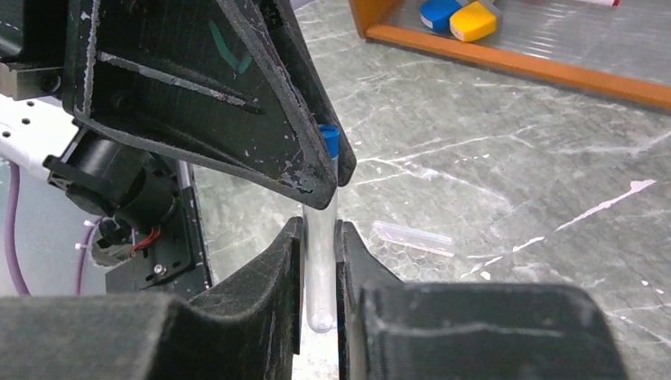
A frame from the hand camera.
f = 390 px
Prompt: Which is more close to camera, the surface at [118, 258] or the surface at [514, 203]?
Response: the surface at [514, 203]

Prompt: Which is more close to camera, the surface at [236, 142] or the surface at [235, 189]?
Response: the surface at [236, 142]

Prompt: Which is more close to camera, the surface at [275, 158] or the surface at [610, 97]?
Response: the surface at [275, 158]

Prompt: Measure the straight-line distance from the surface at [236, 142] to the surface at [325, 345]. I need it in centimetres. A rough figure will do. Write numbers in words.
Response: twenty-eight centimetres

